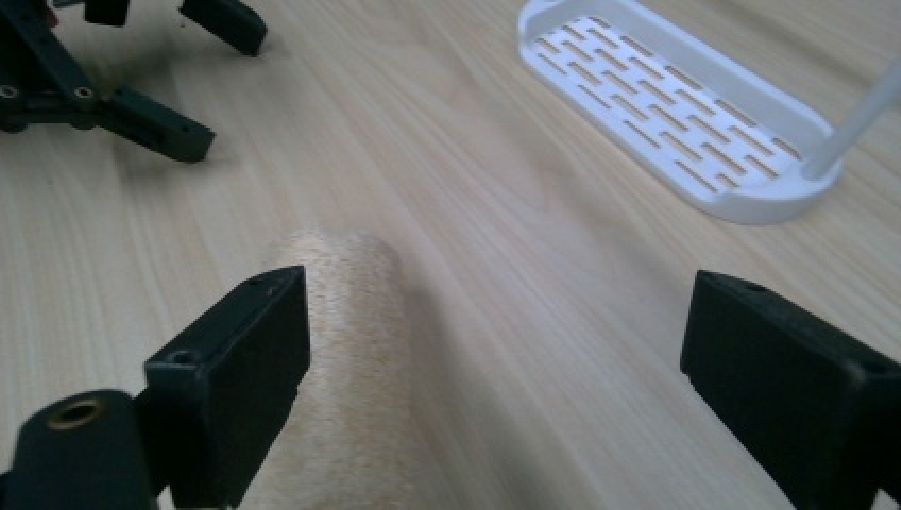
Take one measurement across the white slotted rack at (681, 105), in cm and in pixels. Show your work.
Actual size ≈ 12.9 cm
Opposite edges: (542, 79), (846, 148)
Size in pixels = √((846 − 542)² + (148 − 79)²) = 312 px
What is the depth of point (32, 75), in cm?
18.0
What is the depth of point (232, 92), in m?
0.252
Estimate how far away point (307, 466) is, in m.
0.106
